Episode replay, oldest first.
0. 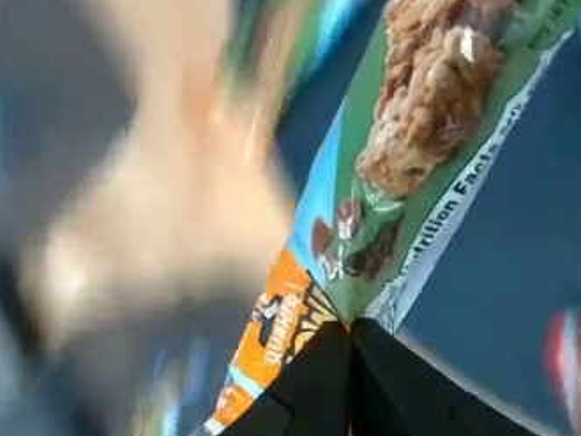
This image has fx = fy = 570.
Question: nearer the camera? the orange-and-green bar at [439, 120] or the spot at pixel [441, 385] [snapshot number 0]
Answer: spot at pixel [441, 385]

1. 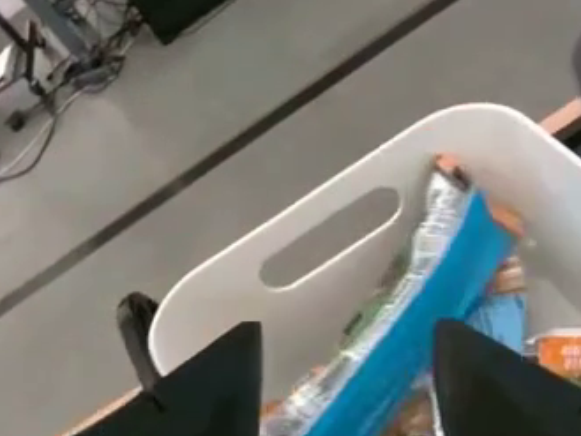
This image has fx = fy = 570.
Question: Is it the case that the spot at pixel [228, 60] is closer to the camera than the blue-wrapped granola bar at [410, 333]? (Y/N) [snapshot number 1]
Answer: N

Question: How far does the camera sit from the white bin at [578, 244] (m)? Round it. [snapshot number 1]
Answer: 0.18

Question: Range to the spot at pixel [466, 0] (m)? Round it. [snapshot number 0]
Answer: 0.10

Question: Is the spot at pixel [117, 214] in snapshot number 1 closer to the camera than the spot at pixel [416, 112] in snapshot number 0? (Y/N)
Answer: N

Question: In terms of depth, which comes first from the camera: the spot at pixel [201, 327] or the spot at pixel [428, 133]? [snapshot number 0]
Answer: spot at pixel [428, 133]

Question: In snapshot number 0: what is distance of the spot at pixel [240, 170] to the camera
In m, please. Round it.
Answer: 0.28

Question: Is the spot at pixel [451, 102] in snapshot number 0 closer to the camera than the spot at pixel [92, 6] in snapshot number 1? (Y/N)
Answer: Y

